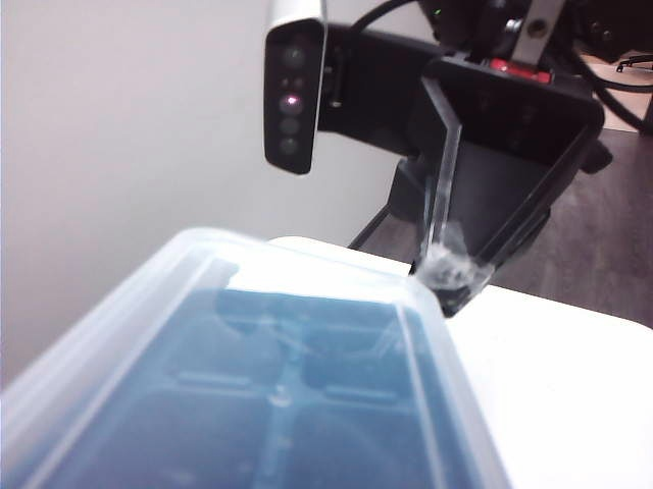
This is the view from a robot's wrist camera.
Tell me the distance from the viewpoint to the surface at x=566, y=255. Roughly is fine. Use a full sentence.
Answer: The distance between the camera and the surface at x=566, y=255 comes out to 1.74 m.
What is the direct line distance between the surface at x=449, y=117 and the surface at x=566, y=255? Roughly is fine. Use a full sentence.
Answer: The distance from the surface at x=449, y=117 to the surface at x=566, y=255 is 1.79 m.
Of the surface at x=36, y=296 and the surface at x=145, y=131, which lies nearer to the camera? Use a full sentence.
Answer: Of the surface at x=145, y=131 and the surface at x=36, y=296, the one nearer the lens is the surface at x=36, y=296.
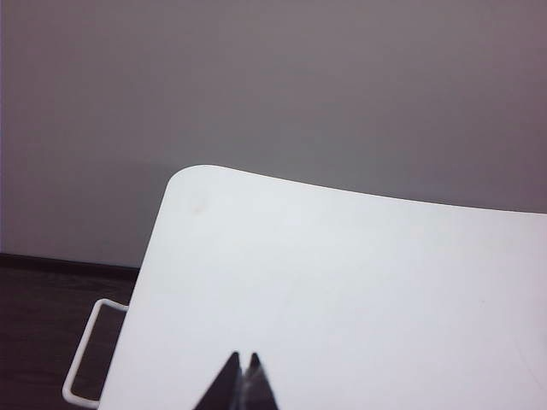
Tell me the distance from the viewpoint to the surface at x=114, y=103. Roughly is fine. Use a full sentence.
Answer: The distance between the camera and the surface at x=114, y=103 comes out to 0.78 m.
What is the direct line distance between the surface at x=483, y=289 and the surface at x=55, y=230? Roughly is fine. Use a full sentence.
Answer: The distance from the surface at x=483, y=289 to the surface at x=55, y=230 is 1.05 m.
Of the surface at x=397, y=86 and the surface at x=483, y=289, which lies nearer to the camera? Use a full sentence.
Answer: Of the surface at x=483, y=289 and the surface at x=397, y=86, the one nearer the lens is the surface at x=483, y=289.
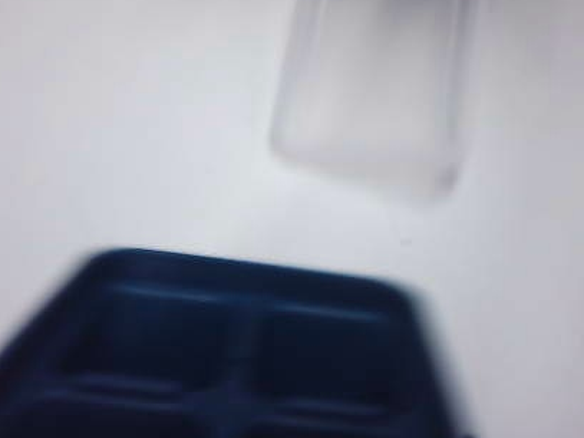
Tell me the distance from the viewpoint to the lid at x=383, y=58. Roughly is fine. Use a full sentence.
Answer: The distance between the camera and the lid at x=383, y=58 comes out to 0.25 m.
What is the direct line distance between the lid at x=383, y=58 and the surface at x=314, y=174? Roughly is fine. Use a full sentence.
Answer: The distance from the lid at x=383, y=58 to the surface at x=314, y=174 is 0.06 m.
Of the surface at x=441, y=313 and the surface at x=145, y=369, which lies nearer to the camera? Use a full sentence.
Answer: Of the surface at x=145, y=369 and the surface at x=441, y=313, the one nearer the lens is the surface at x=145, y=369.
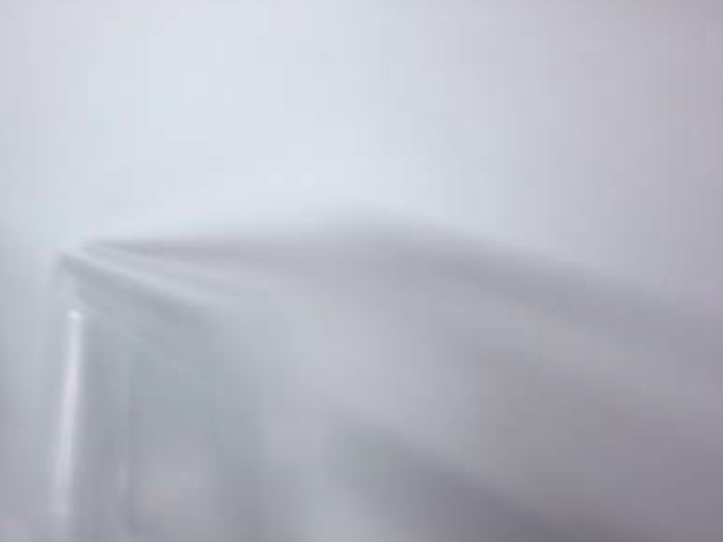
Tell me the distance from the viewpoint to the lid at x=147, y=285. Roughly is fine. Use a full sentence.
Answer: The distance between the camera and the lid at x=147, y=285 comes out to 0.18 m.
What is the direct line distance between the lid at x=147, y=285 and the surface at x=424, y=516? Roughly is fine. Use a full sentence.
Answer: The distance from the lid at x=147, y=285 to the surface at x=424, y=516 is 0.08 m.
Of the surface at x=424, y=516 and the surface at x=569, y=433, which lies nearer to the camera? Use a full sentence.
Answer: Of the surface at x=569, y=433 and the surface at x=424, y=516, the one nearer the lens is the surface at x=569, y=433.
